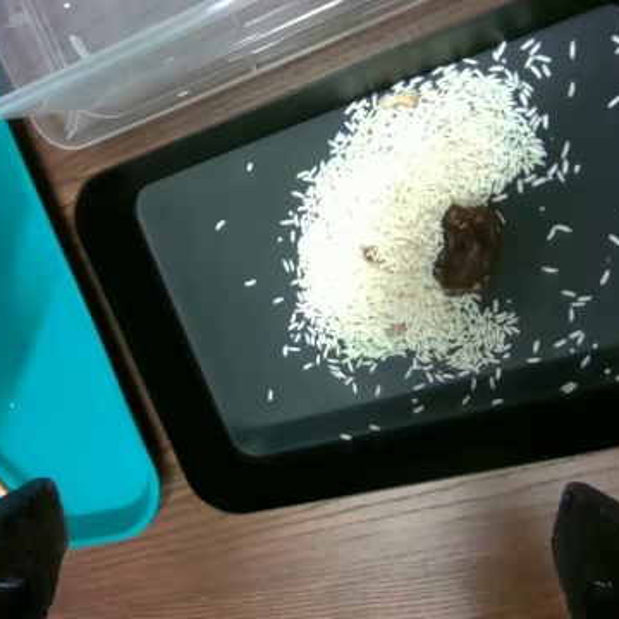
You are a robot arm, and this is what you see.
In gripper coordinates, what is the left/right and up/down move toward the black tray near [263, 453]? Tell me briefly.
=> Go 1.0 in left and 5.6 in down.
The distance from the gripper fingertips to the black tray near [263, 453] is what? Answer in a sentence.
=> The distance from the fingertips to the black tray near [263, 453] is 9.4 in.
